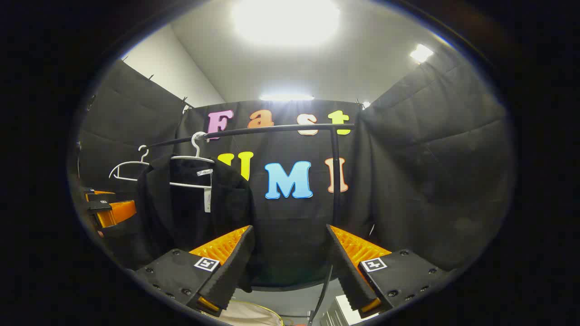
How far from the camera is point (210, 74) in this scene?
6.135ft

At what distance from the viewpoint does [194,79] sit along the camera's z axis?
1.686 metres

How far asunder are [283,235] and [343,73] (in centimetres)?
279.7

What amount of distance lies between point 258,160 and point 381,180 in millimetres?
847

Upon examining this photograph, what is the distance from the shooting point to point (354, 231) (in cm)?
83.8

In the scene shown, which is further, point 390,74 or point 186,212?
point 390,74

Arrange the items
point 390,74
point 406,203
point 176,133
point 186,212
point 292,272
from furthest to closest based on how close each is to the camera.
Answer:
point 390,74, point 176,133, point 292,272, point 406,203, point 186,212

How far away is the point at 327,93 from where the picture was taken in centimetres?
253.7

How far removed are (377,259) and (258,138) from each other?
109.1 centimetres

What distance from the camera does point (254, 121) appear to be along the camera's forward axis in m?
1.108

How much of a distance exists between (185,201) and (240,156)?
28.75 inches

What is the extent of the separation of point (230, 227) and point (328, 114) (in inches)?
43.58

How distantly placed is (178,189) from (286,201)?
690 millimetres

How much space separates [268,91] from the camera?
2557 millimetres

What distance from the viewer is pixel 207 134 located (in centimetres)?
36.4

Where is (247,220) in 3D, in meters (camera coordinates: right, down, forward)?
(-0.137, 0.191, 0.404)

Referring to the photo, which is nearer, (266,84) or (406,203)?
(406,203)

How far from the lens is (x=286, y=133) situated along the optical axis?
105.7 centimetres

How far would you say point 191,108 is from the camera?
120.3 cm

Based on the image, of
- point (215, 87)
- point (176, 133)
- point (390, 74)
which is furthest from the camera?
point (215, 87)

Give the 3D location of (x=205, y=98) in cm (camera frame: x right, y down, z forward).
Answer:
(-170.8, -152.8, 220.9)

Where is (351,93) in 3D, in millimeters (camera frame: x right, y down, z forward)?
(1251, -1707, 2461)

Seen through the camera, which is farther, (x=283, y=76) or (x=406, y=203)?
(x=283, y=76)
